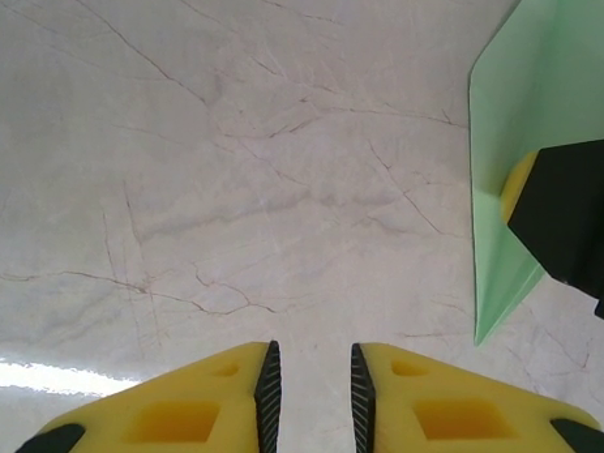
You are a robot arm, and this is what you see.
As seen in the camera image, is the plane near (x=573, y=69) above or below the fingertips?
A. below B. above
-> B.
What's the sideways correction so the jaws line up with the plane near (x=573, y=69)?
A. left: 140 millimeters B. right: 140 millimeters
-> B.
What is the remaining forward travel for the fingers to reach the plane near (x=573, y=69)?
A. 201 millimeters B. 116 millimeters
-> A.
